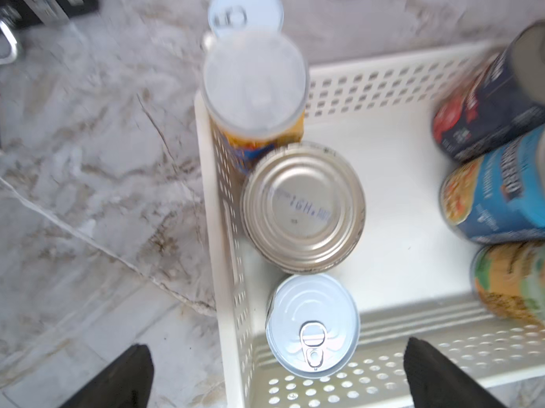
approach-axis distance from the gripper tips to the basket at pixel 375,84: 8.4 inches
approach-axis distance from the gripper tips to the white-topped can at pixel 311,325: 3.3 inches
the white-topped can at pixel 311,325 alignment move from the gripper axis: 1.0 inches to the right; 3.3 inches down
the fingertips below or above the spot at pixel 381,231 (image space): below
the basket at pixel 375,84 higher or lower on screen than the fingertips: higher
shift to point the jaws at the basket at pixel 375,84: 3.7 inches to the right; 2.8 inches up
